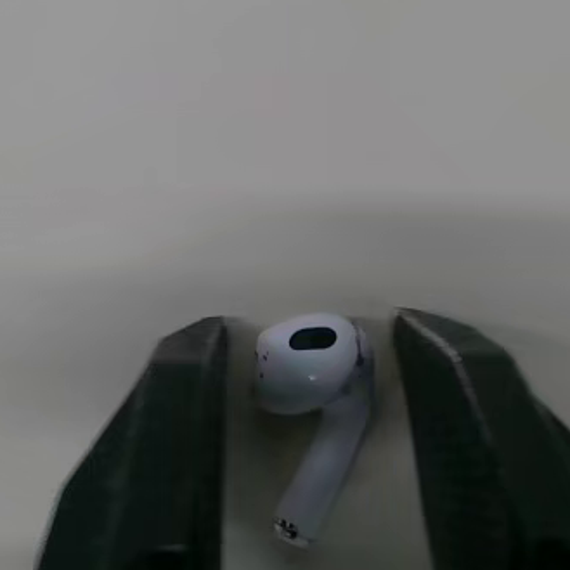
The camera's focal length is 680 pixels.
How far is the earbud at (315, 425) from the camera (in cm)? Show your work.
True size ≈ 3.2 cm
Edge pixels: (315, 314), (315, 541)
Apparent size = 541 − 314 = 227 px
Depth = focal length × true size / apparent size = 680 × 3.2 / 227 = 9.6 cm
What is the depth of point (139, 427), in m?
0.071
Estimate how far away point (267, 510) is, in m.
0.098
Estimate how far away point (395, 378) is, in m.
0.101
